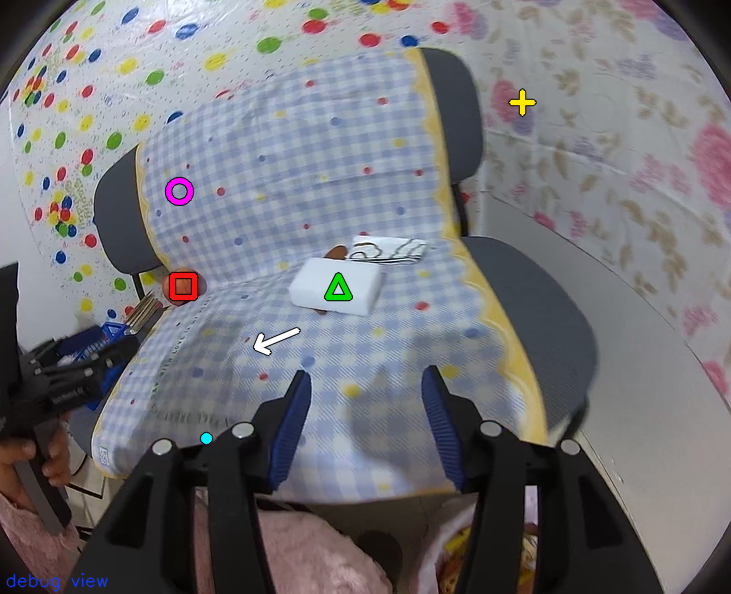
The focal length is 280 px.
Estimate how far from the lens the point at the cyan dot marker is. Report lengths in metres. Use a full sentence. The scene depth at the point at the cyan dot marker is 0.225 meters.
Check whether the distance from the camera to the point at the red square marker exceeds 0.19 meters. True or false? True.
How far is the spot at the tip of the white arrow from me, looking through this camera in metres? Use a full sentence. The distance from the camera to the spot at the tip of the white arrow comes out to 0.310 meters.
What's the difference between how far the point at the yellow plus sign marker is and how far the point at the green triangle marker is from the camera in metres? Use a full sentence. The depth of the point at the yellow plus sign marker exceeds that of the point at the green triangle marker by 0.075 meters.
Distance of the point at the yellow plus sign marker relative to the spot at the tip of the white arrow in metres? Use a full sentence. The spot at the tip of the white arrow and the point at the yellow plus sign marker are 0.678 meters apart.
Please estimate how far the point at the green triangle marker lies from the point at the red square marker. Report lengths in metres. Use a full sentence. The distance separating the point at the green triangle marker and the point at the red square marker is roughly 0.341 meters.
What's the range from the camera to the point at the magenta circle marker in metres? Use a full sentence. The point at the magenta circle marker lies at roughly 0.402 meters from the camera.
